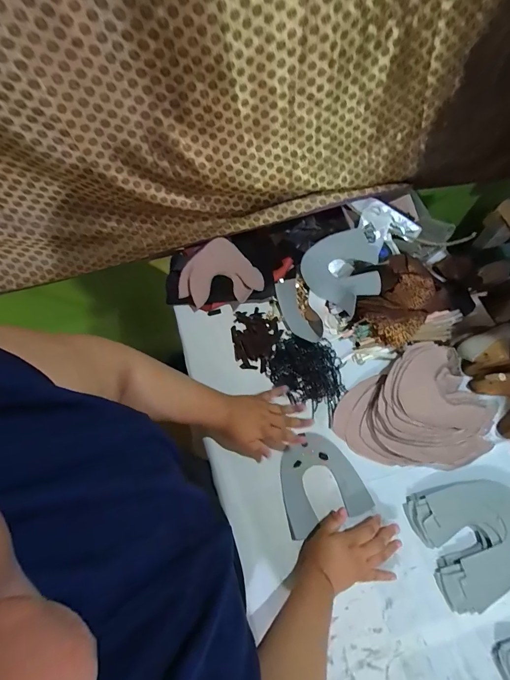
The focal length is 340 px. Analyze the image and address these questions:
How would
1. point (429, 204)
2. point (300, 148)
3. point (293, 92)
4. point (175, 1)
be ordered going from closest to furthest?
point (175, 1)
point (293, 92)
point (300, 148)
point (429, 204)

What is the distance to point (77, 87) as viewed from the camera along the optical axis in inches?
21.08

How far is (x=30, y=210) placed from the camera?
2.398ft

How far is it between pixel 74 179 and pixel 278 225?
1.490 ft

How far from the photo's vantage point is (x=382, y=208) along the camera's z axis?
825 mm

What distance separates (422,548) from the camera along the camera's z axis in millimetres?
584

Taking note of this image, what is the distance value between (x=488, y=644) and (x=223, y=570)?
1.783 ft

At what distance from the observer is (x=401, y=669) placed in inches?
20.77

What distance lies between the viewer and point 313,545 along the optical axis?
1.829 ft

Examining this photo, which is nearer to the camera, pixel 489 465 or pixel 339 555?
pixel 339 555

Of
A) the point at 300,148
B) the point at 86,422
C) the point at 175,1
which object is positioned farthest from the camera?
the point at 300,148

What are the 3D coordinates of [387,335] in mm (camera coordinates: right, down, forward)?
(277, -9, 706)

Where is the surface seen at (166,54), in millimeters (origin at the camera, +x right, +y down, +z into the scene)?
(-137, -441, 522)

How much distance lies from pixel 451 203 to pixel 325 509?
1.005 meters

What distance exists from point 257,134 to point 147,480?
2.177ft

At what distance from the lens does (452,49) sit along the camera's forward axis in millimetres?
622

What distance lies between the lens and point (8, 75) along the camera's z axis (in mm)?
486

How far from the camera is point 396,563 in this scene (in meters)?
0.575

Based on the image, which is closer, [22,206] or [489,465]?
[489,465]

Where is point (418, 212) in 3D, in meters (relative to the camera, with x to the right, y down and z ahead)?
(0.414, -0.323, 0.856)

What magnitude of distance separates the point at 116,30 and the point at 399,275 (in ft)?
2.138

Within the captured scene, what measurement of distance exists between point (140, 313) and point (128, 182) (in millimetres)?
545

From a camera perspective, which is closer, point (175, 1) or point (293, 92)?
point (175, 1)
